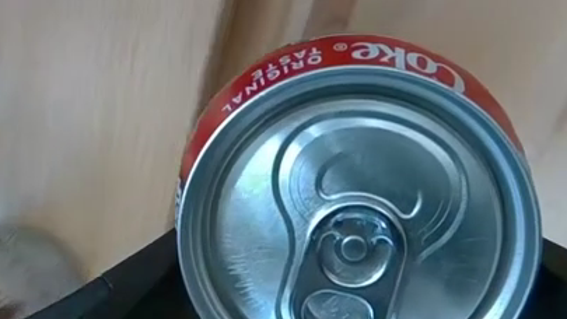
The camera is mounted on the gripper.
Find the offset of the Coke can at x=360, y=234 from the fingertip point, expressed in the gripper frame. right: 0.1 centimeters / up: 1.9 centimeters / back: 3.1 centimeters
